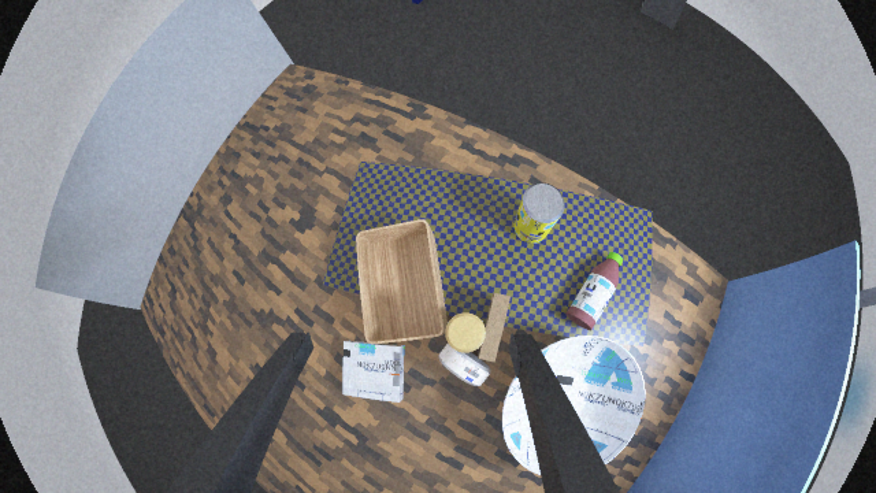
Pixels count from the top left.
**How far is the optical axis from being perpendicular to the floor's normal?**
74°.

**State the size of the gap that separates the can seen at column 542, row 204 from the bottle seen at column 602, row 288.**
10.4 cm.

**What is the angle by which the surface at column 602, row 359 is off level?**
53°.

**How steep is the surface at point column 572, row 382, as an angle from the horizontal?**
0°.

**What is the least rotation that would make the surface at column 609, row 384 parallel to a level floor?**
48°.

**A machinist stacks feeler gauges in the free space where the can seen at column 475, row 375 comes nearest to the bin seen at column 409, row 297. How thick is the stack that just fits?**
1.6 cm.

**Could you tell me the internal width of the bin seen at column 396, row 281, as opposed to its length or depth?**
12.0 cm.

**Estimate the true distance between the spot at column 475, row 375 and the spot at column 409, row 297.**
18.7 cm.

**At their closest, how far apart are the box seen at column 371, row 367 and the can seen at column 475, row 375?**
6.9 cm.

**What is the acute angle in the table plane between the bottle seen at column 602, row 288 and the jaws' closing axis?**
52°.

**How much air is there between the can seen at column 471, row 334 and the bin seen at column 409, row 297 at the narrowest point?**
0.9 cm.

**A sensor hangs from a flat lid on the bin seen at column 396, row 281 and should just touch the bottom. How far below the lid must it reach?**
6.7 cm.

